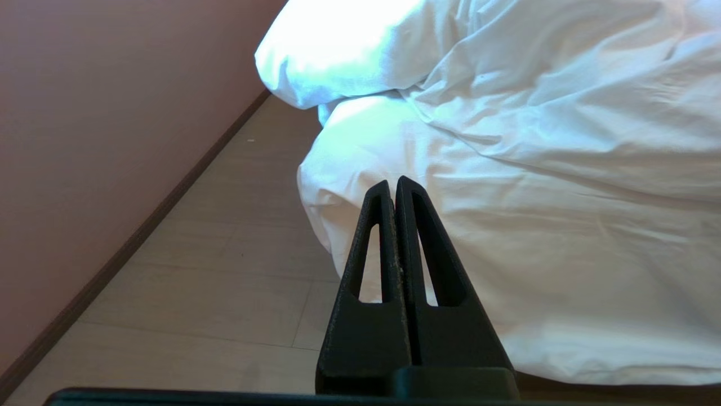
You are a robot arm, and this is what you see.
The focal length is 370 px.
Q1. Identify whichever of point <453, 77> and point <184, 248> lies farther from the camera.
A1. point <184, 248>

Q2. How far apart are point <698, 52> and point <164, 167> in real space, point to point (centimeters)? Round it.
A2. 131 cm

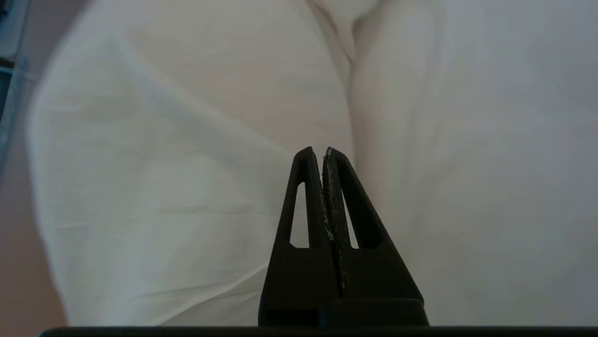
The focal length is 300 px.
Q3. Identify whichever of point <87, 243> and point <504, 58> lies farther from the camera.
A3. point <87, 243>

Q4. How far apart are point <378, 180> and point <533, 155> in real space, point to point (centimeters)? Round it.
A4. 9 cm

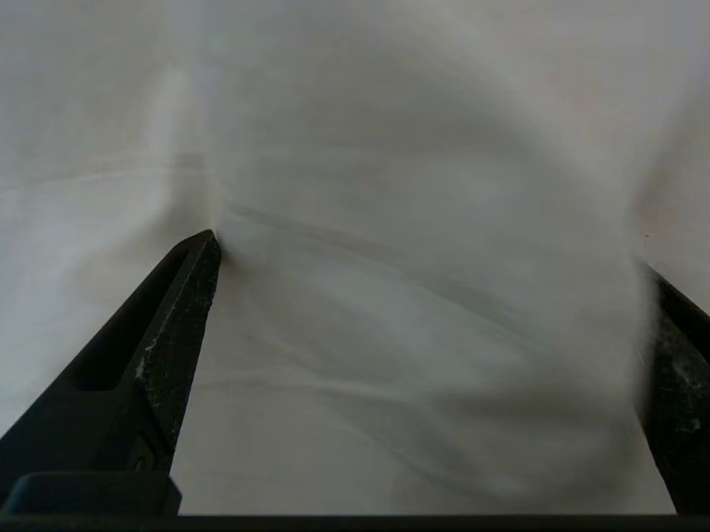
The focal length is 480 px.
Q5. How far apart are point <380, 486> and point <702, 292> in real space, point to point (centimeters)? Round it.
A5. 10 cm

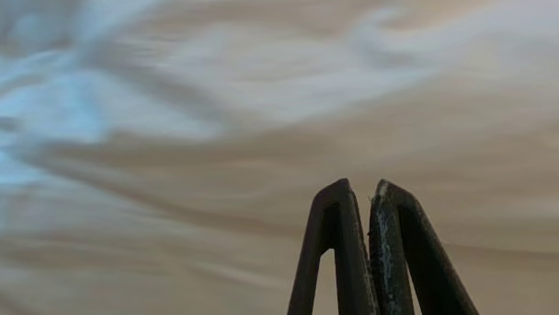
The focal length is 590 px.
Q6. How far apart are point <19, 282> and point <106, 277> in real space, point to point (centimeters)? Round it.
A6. 7 cm

